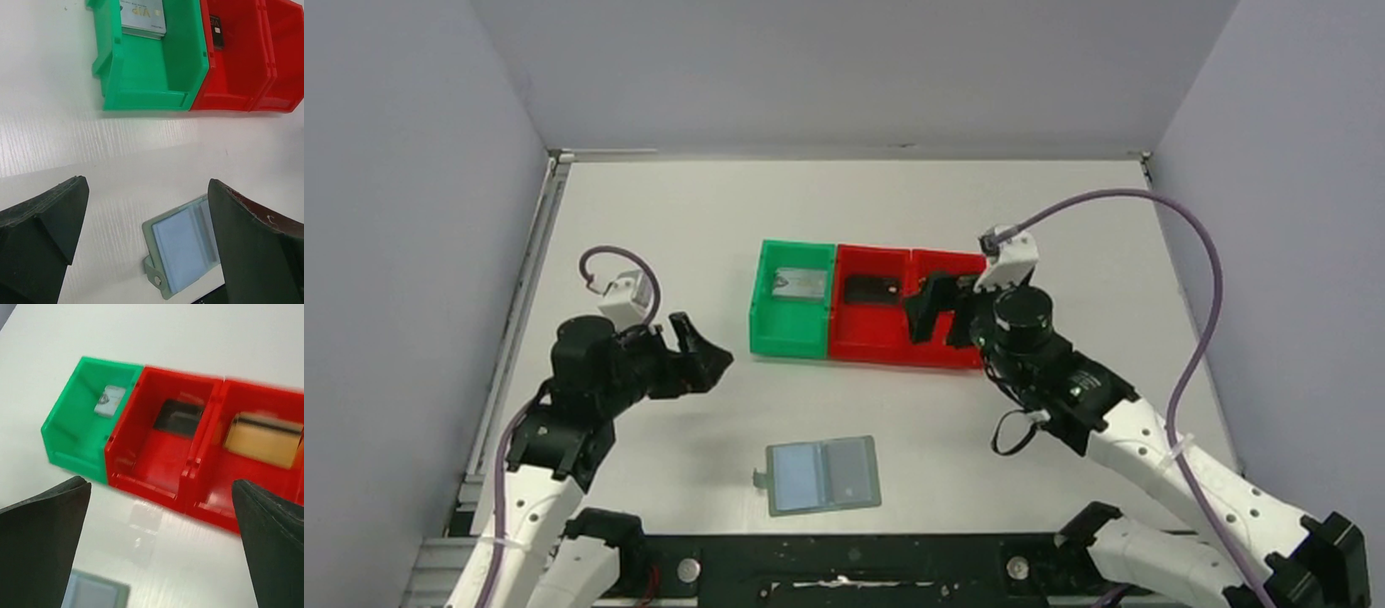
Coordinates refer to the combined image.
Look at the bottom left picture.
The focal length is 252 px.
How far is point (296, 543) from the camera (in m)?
0.08
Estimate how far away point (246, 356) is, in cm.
41.9
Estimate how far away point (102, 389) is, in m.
0.45
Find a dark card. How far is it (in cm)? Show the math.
Position in the image: (179, 416)
Opposite edges: (174, 433), (183, 402)
Span in pixels = √((183 - 174)² + (433 - 402)²) = 32 px
True span ≈ 5.3 cm
Distance from the camera = focal length · true span / span in pixels = 252 · 5.3 / 32 = 41.7 cm
